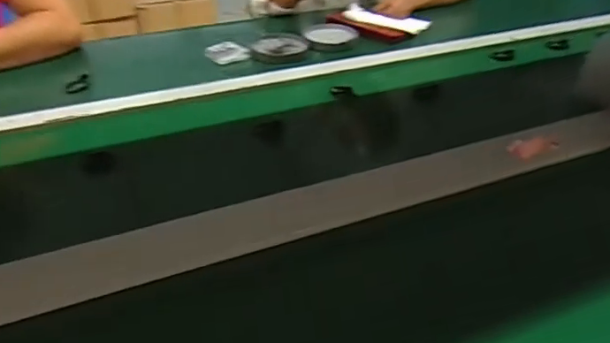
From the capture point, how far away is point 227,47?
3.519ft

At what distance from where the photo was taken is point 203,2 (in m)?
2.33

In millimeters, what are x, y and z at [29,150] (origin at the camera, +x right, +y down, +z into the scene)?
(-596, -45, 1125)

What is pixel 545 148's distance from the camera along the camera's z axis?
0.78m

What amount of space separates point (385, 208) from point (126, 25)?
1.87m

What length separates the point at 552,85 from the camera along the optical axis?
0.96 m

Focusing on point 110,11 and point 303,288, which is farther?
point 110,11

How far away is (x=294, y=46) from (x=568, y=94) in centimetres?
52.2

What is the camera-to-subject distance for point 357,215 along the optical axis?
0.69 metres

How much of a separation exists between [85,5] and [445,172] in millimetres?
1897

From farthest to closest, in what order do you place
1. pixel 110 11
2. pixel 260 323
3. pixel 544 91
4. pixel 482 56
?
pixel 110 11
pixel 482 56
pixel 544 91
pixel 260 323

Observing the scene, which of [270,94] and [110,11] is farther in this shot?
[110,11]

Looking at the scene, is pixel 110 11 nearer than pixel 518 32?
No

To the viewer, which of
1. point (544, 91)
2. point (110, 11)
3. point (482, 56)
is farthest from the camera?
point (110, 11)

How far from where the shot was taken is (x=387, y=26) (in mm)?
1163

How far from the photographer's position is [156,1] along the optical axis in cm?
227.6

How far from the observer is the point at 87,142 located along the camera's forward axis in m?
1.15

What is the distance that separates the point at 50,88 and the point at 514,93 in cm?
90.8

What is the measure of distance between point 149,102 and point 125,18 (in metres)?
1.52

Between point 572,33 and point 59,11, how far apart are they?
106.2cm

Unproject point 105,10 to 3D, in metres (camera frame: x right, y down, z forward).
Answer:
(-0.828, -0.670, 2.160)

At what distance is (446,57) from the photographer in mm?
1140

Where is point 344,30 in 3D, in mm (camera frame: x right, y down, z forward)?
(82, -292, 1078)
